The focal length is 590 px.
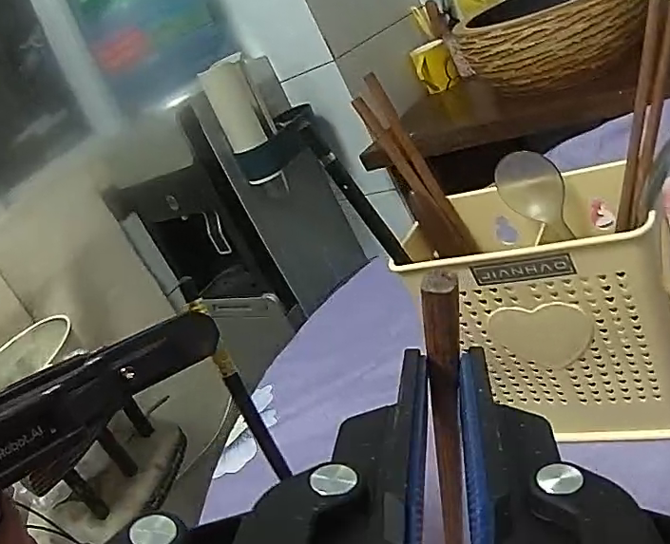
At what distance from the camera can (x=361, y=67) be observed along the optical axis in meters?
1.148

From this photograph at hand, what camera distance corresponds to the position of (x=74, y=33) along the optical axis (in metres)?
1.187

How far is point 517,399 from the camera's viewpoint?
342 millimetres

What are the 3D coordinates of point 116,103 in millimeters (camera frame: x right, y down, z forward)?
(-525, -378, 1266)

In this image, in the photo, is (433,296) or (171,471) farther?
(171,471)

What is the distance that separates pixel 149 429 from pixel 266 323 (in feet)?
1.474

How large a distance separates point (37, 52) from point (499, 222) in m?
1.251

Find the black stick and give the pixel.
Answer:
(259, 431)

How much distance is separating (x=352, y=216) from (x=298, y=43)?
41.5 centimetres

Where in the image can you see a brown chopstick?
(445, 459)

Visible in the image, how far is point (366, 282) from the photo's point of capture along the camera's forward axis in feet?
2.123

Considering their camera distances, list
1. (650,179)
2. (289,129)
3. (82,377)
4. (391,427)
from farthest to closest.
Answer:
(289,129) > (650,179) > (82,377) > (391,427)

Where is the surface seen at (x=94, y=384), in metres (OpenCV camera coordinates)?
(-0.078, 0.037, 0.174)

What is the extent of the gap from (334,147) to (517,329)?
0.970m

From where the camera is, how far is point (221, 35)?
113.4 cm

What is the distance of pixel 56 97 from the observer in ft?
4.005

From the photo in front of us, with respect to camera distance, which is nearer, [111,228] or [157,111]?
[157,111]

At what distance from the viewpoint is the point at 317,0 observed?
41.83 inches

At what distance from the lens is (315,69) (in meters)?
1.126
